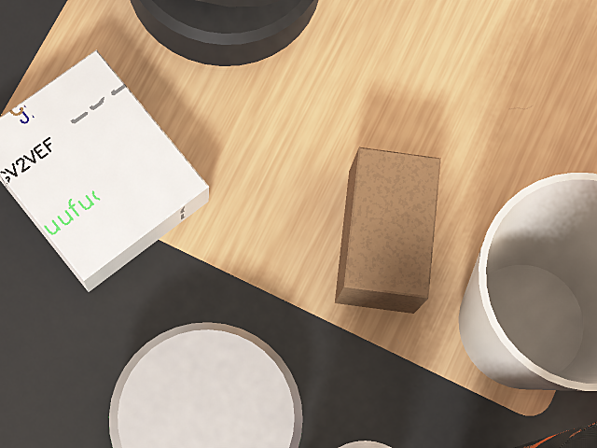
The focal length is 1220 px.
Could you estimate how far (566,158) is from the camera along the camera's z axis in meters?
0.61

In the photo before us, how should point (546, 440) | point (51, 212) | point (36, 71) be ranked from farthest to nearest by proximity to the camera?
point (36, 71), point (51, 212), point (546, 440)

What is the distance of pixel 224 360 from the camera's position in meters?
0.54

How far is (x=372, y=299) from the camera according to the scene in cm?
56.6

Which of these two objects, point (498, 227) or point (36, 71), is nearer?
point (498, 227)

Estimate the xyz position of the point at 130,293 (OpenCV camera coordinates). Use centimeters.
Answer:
(-8.0, 3.3, 57.9)

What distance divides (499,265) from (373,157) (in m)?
0.08

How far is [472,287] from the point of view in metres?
0.52

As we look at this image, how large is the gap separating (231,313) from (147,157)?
84mm

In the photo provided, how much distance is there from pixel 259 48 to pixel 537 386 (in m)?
0.21

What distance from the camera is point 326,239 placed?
59.4 centimetres

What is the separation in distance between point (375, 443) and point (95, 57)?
0.758 ft

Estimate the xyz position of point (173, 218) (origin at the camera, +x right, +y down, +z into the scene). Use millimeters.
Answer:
(-59, -2, 571)

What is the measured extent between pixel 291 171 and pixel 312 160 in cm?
1.2

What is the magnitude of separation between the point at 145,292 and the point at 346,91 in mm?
143

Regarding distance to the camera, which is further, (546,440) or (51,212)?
(51,212)

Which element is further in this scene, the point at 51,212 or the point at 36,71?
the point at 36,71

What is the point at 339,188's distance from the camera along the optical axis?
601 millimetres

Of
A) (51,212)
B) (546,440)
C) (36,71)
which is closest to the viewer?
(546,440)

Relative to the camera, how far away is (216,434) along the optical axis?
53.1 centimetres

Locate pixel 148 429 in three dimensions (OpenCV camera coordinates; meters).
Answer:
(-0.065, 0.089, 0.529)

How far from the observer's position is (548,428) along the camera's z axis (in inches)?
22.80

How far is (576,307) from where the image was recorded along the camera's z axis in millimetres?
591
